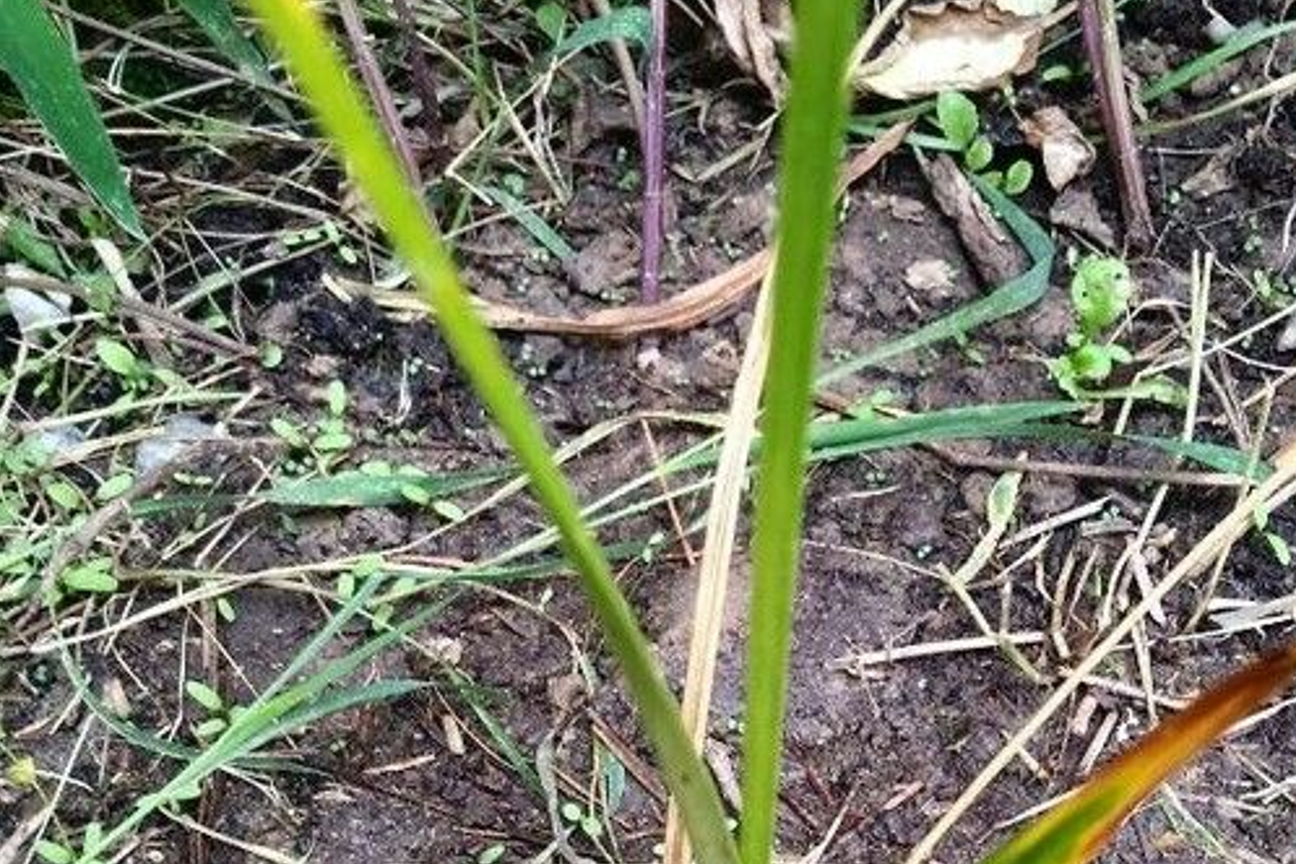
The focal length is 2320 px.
How far is the small weed seedling at [1094, 326] away from the fallen dry leaf at [953, 50]?
[A] 111 mm
[B] 61 mm
[C] 202 mm
[D] 33 mm

[A]

How far back from the lens is the fallen dry leaf at [953, 50]?
[A] 759 mm
[B] 1578 mm

[A]

What's the z-distance of the small weed seedling at [1094, 326] from the camera?
[A] 2008 mm
[B] 1203 mm
[C] 3350 mm
[D] 721 mm

[D]

how far between pixel [654, 540] and pixel [526, 284]
[A] 166 mm
[B] 105 mm

[B]

From where this photo was taken, how far away is pixel [526, 284]?
[A] 1186 mm
[B] 739 mm

[B]

